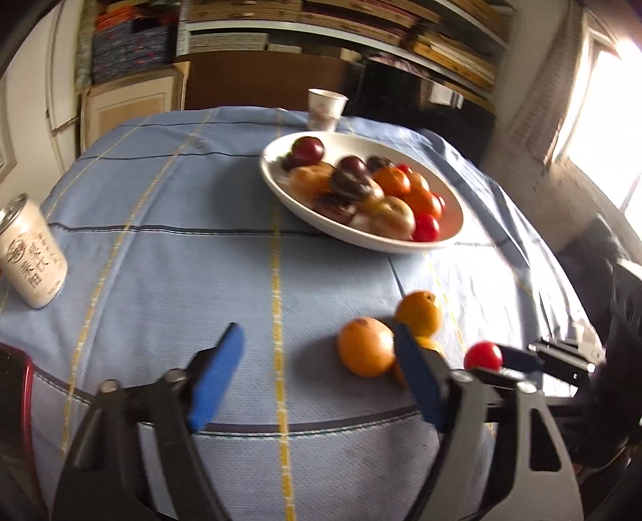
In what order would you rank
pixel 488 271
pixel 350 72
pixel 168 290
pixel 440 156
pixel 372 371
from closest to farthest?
pixel 372 371 < pixel 168 290 < pixel 488 271 < pixel 440 156 < pixel 350 72

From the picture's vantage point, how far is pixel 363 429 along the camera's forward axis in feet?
0.42

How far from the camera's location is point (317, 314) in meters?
0.18

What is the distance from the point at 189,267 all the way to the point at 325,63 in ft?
4.12

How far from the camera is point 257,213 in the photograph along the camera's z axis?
9.45 inches

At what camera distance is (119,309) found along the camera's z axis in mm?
144

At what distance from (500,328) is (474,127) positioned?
5.059 feet

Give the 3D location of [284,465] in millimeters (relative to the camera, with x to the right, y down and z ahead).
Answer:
(-19, 116, 106)

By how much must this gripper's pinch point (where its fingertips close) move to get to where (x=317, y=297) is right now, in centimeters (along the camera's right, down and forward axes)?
(0.0, -0.9, 5.9)

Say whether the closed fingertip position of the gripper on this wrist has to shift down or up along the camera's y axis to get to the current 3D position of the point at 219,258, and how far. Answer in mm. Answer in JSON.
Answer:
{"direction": "up", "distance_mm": 39}

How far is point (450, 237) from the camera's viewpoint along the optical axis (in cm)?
22.9

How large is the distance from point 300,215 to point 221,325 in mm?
111

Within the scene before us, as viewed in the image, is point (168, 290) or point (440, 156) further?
point (440, 156)

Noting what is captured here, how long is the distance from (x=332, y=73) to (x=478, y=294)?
1239 mm

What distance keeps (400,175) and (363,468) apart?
11.08 inches

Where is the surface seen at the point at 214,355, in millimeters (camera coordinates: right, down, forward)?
(-38, 34, 81)

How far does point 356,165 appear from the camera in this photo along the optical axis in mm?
270

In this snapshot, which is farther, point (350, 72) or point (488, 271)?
point (350, 72)

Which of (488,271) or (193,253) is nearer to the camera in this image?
(193,253)

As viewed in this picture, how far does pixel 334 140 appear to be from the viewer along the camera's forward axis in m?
0.35

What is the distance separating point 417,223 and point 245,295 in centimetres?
17.1

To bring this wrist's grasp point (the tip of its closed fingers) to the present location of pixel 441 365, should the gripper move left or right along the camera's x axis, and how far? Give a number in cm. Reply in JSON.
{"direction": "right", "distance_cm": 4.8}

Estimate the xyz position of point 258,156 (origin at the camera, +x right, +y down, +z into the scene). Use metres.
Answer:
(-0.085, -0.154, 0.324)

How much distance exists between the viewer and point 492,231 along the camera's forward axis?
32.3cm

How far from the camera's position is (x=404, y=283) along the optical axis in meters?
0.22

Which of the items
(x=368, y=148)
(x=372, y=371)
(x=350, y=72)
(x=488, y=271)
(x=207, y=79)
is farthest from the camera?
(x=350, y=72)

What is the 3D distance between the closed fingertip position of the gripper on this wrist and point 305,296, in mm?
59
